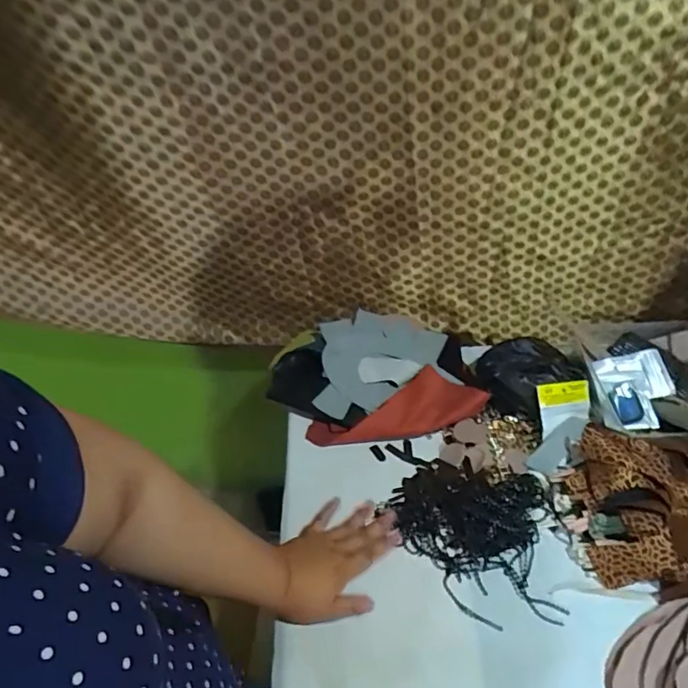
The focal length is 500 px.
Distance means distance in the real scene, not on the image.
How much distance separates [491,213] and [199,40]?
44.7 centimetres

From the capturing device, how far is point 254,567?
1.661 feet

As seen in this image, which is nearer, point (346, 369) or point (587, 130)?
point (587, 130)

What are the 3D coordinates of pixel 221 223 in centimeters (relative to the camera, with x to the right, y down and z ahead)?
(-18.9, -18.5, 76.3)

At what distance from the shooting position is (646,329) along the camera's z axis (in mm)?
796

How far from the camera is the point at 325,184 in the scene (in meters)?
0.718

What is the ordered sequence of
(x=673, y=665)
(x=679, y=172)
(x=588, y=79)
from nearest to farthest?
(x=673, y=665) → (x=588, y=79) → (x=679, y=172)

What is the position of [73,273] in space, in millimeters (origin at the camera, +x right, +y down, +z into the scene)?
(-481, -125, 882)

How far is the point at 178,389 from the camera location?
1.146 meters

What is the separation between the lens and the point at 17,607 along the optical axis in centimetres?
22.3

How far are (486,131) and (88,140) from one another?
0.522 metres

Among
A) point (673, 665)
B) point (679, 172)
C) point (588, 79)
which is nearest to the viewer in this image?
point (673, 665)

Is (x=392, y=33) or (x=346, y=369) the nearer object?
(x=392, y=33)

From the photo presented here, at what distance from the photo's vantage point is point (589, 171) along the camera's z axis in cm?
67.9

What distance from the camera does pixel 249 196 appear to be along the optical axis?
733 mm

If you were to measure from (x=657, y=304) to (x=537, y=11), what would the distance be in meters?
0.548

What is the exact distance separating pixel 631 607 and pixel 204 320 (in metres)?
0.789

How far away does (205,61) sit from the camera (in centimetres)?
58.4

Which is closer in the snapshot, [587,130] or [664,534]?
[664,534]

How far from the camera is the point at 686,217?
2.354 ft

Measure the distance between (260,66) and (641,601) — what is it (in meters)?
0.774

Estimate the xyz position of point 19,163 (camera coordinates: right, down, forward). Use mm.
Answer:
(-474, -264, 724)

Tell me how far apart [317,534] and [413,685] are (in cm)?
18.5
